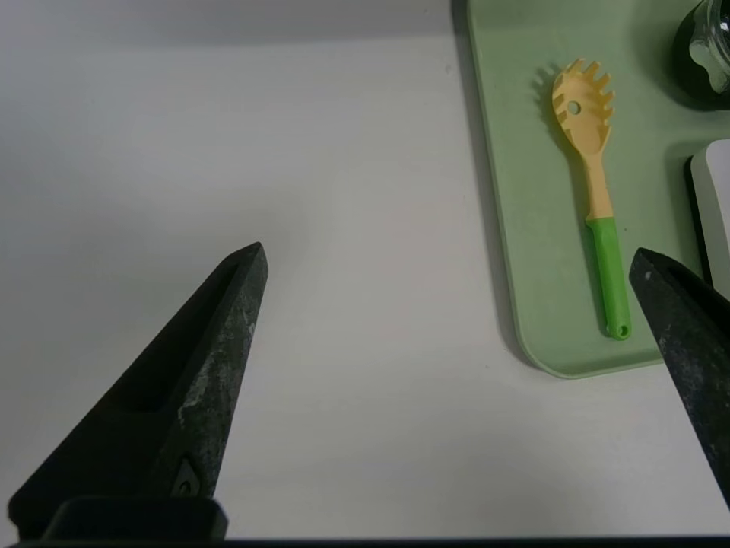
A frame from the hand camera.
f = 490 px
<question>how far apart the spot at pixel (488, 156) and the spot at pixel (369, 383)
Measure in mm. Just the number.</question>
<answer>153</answer>
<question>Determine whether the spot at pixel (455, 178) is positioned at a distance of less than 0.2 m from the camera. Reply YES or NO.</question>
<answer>NO.</answer>
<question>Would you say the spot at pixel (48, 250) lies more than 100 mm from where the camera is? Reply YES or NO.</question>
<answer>YES.</answer>
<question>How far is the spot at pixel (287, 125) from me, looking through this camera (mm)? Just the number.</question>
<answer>294</answer>
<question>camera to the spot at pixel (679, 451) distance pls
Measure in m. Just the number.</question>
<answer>0.291</answer>
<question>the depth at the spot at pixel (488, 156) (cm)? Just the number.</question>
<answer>29.3</answer>
